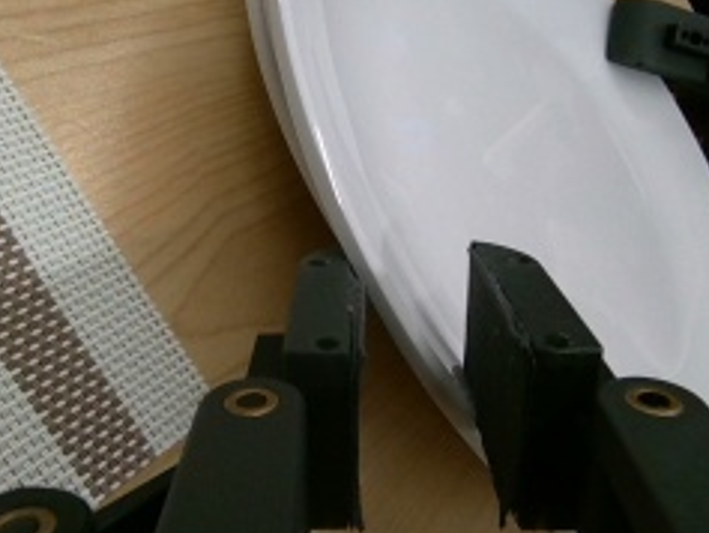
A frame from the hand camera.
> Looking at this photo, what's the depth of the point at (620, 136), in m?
It's roughly 0.228 meters from the lens.
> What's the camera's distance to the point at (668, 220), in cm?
I'd say 22.3 centimeters.
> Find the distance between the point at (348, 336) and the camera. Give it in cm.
7.9 centimeters, roughly.
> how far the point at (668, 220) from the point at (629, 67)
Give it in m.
My estimate is 0.058 meters.
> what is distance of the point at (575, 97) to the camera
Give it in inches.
Its depth is about 8.7 inches.
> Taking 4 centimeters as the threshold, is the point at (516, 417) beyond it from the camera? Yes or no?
Yes.
